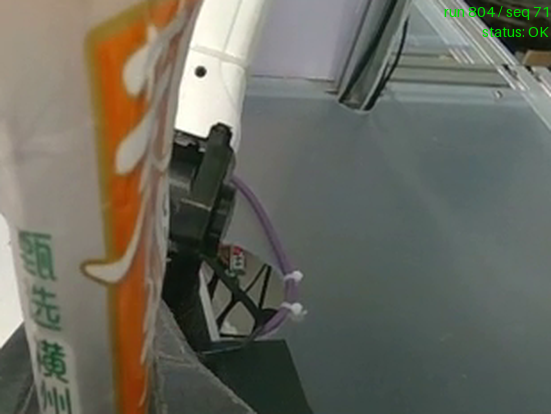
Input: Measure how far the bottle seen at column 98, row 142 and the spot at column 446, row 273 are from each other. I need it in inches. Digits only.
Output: 24.8
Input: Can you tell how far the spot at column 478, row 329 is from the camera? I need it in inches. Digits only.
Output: 24.6
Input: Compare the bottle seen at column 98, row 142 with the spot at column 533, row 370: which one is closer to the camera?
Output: bottle seen at column 98, row 142
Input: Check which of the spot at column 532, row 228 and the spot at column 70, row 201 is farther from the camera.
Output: spot at column 532, row 228
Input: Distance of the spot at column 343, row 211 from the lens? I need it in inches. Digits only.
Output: 27.2
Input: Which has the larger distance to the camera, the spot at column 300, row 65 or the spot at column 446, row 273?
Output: spot at column 300, row 65
